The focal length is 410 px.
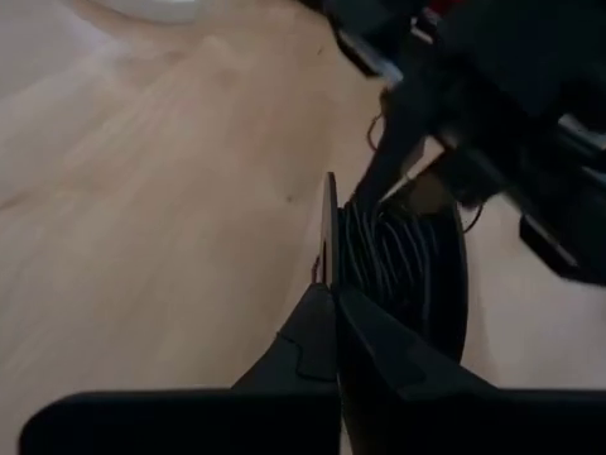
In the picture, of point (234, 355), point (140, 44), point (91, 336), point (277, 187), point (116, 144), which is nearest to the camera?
point (91, 336)

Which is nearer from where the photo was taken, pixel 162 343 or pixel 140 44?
pixel 162 343

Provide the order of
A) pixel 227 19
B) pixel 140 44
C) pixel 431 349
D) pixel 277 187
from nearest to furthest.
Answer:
pixel 431 349, pixel 277 187, pixel 140 44, pixel 227 19

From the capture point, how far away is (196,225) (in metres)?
0.21

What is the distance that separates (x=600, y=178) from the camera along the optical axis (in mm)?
159

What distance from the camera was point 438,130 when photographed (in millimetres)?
189

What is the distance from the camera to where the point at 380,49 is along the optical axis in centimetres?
20.7

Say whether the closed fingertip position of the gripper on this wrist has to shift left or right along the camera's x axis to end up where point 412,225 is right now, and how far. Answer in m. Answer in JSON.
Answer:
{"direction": "right", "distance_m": 0.025}

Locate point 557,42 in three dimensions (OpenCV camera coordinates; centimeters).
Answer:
(8.3, -6.1, 13.4)

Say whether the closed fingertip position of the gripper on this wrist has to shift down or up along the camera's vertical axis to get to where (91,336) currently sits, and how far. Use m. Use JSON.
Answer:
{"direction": "down", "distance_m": 0.022}

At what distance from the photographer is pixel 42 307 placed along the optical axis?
15.2 centimetres

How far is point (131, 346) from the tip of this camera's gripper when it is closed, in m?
0.09

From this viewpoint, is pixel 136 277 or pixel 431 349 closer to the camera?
pixel 431 349

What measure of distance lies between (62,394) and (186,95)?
0.668ft

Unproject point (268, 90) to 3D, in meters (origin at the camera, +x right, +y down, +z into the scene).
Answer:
(-0.028, -0.110, 0.330)

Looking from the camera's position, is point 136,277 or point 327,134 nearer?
point 136,277

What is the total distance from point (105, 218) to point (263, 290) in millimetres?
82

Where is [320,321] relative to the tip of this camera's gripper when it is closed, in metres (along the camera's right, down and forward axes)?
(-0.005, -0.002, -0.029)

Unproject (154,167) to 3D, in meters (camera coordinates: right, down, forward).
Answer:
(-0.081, -0.033, 0.223)

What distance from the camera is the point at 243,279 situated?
0.20m

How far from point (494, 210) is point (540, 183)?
0.703 feet

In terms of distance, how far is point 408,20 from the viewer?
0.20m

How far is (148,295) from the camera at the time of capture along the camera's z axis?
17.5cm

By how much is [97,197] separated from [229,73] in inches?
6.68

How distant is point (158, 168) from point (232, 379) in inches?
4.79

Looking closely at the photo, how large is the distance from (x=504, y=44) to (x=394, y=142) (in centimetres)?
6.7

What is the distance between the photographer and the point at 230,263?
204 millimetres
